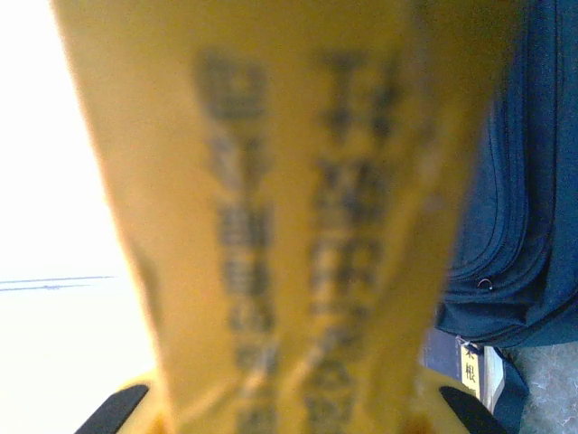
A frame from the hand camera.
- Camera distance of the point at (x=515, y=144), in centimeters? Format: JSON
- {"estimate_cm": 19.9}
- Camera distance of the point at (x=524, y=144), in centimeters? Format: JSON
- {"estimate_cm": 19.7}
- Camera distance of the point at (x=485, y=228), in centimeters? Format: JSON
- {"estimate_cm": 21.9}
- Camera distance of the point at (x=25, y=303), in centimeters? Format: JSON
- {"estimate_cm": 88.9}
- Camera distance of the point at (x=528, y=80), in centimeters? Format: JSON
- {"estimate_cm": 19.2}
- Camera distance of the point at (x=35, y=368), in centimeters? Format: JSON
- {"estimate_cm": 79.7}
